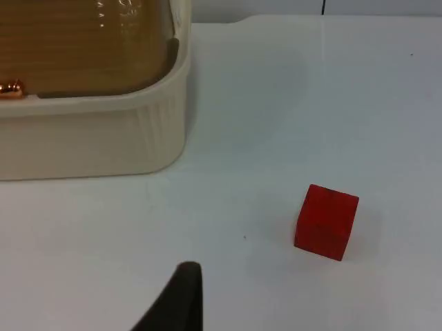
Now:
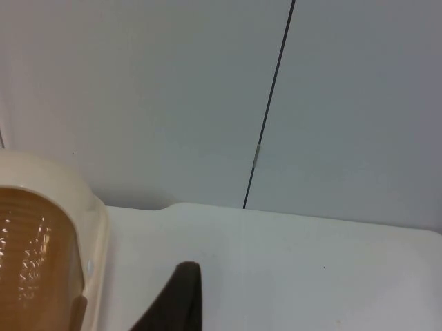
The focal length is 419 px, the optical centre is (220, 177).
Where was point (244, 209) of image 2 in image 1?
[322, 15]
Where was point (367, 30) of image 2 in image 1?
out of view
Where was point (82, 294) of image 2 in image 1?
[174, 36]
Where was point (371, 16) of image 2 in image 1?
out of view
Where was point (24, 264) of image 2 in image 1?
out of view
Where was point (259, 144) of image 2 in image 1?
out of view
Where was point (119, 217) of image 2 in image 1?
[198, 31]
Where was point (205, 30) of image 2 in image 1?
out of view
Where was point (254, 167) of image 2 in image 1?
out of view
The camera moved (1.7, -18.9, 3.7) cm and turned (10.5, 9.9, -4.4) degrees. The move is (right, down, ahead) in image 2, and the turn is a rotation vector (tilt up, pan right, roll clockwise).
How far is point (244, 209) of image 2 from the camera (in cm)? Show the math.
Match in image 1: (322, 15)
Lens distortion: small
With the camera's turn undone = (322, 15) rotated by (-10.5, -9.9, 4.4) degrees = (253, 106)
Parallax in y = 106 - 209 = -103 px
Pixels from centre = 106 - 177 = -71 px
Depth = (focal length * move down - pixels from centre * move ahead) / parallax = (419 * (-18.9) - (-71) * 3.7) / (-103) = (-7919.1 - (-262.7)) / (-103) = -7656.4 / (-103) = 74.3 cm
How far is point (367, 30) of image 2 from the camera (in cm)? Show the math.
Match in image 1: out of view, so can't triangulate
Depth: about 51.8 cm
